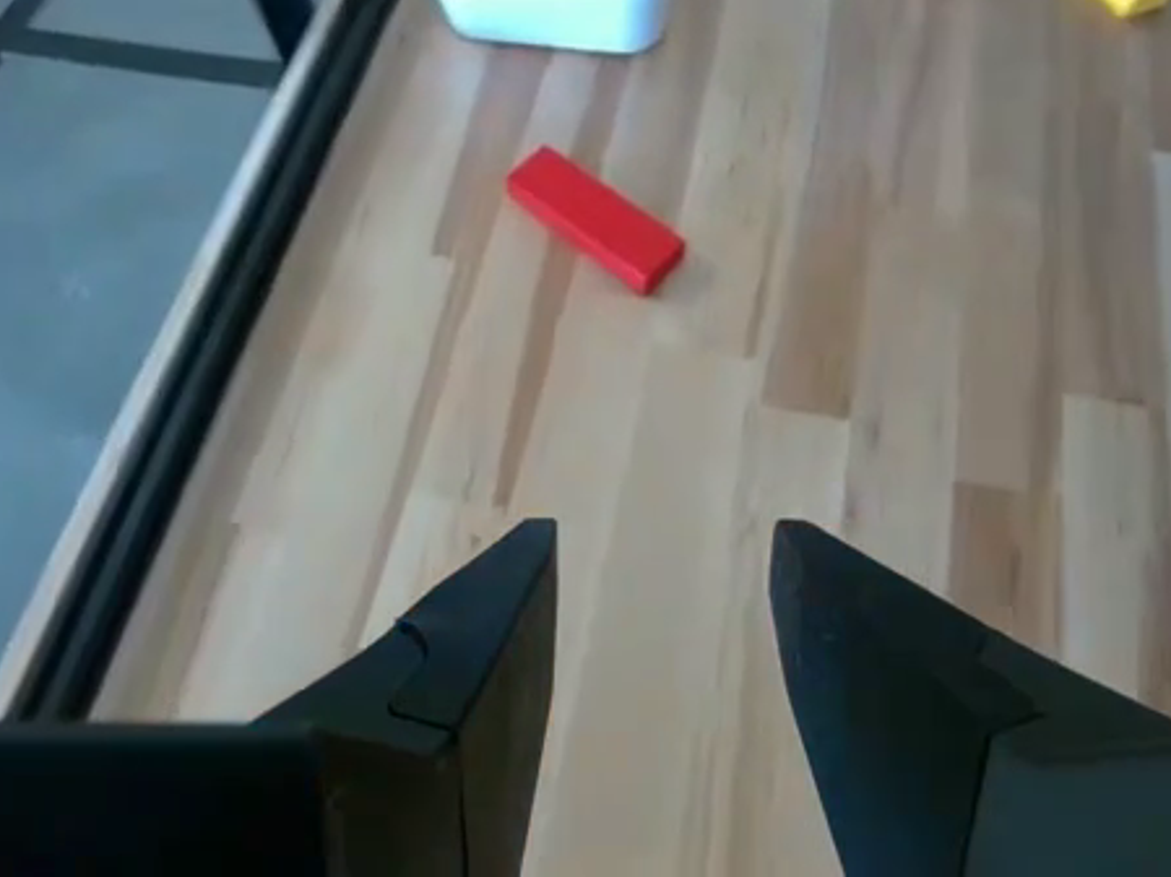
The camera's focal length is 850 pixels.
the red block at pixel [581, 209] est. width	3.2cm.
